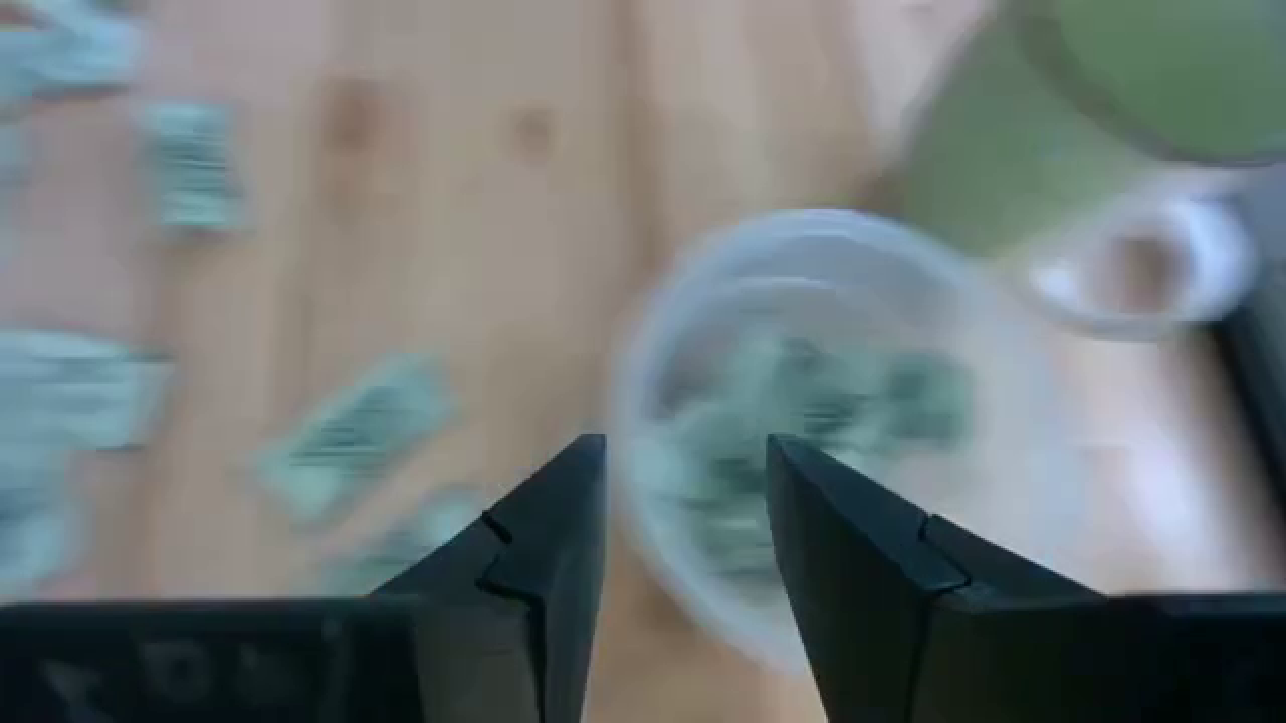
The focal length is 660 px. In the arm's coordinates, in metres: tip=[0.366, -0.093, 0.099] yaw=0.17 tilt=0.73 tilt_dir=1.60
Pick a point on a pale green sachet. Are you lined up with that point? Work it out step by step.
Pale green sachet: at (328, 462)
Where the gripper would land if it went straight down: (675, 494)
Gap right in the image: about -0.093 m
Gap up in the image: about 0.018 m
Image right, in the arm's axes = (cos(yaw), sin(yaw)) = (cos(0.17), sin(0.17)) = (0.986, 0.169)
Image up, in the arm's axes = (-sin(yaw), cos(yaw)) = (-0.169, 0.986)
Move = gap right * image right + gap up * image up = -0.093 * (0.986, 0.169) + 0.018 * (-0.169, 0.986) = (-0.095, 0.002) m
New position = tip + move = (0.366, -0.093) + (-0.095, 0.002) = (0.271, -0.091) m
Distance to move = sqrt((-0.095)^2 + 0.002^2) = 0.095 m
Lined up (within 0.02 m)? 0.095 >= 0.02, so no
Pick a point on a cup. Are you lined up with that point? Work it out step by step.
Cup: at (1106, 113)
Where the gripper would land if it went straight down: (675, 494)
Gap right in the image: about 0.108 m
Gap up in the image: about 0.094 m
Image right, in the arm's axes = (cos(yaw), sin(yaw)) = (cos(0.17), sin(0.17)) = (0.986, 0.169)
Image up, in the arm's axes = (-sin(yaw), cos(yaw)) = (-0.169, 0.986)
Move = gap right * image right + gap up * image up = 0.108 * (0.986, 0.169) + 0.094 * (-0.169, 0.986) = (0.091, 0.111) m
New position = tip + move = (0.366, -0.093) + (0.091, 0.111) = (0.457, 0.018) m
Distance to move = sqrt(0.091^2 + 0.111^2) = 0.144 m
Lined up (within 0.02 m)? 0.144 >= 0.02, so no
